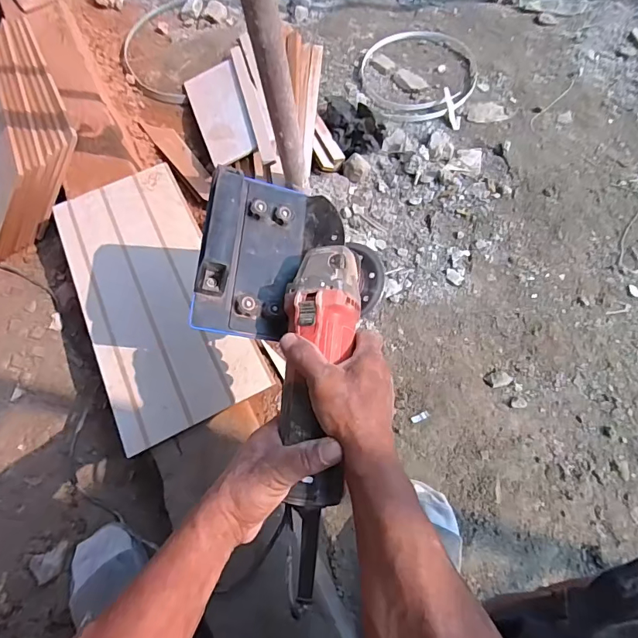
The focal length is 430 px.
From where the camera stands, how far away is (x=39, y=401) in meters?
0.75

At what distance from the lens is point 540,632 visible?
0.28 meters

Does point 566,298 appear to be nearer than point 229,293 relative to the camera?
No

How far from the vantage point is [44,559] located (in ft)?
2.06

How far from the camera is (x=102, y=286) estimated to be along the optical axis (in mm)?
712

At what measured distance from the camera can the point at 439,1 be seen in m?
1.18

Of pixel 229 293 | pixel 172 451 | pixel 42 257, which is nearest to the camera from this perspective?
pixel 229 293

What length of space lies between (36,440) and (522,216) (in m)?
0.98

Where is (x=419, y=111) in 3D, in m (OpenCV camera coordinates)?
(0.236, -0.487, 1.018)

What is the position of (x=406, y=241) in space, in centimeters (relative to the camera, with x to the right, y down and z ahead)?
(17.3, -15.3, 85.3)

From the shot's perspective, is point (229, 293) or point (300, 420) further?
point (229, 293)

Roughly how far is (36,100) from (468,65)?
96.7cm

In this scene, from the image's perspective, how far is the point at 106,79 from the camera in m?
1.14

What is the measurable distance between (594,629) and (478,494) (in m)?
0.40

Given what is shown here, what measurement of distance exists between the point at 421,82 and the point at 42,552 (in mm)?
1200

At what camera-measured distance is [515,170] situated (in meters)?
0.92

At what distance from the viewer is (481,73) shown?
103.8cm

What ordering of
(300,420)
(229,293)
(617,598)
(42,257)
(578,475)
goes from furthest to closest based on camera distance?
(42,257) > (578,475) > (229,293) > (300,420) > (617,598)

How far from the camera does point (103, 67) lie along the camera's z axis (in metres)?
1.17

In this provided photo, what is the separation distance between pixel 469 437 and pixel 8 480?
73.4 centimetres

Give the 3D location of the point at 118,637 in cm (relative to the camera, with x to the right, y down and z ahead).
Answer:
(-12.8, 20.3, 27.7)

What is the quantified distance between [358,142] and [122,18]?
2.982 feet

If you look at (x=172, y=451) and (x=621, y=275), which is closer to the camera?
(x=172, y=451)
